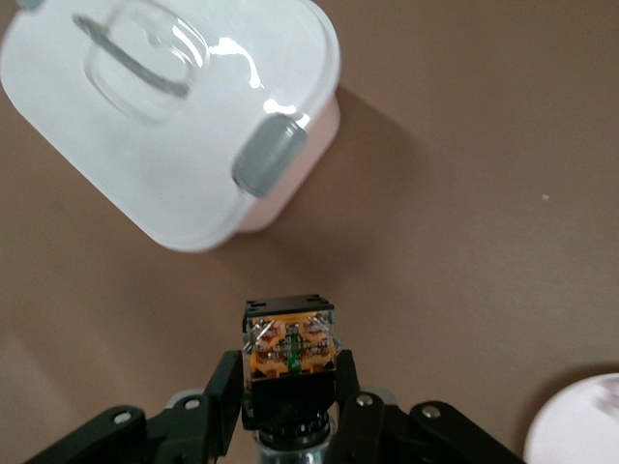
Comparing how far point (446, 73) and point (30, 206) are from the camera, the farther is point (30, 206).
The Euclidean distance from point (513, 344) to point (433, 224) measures 14 cm.
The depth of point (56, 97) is 36 cm.
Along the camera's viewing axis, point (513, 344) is 37 cm out.
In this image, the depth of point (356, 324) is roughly 42 cm.
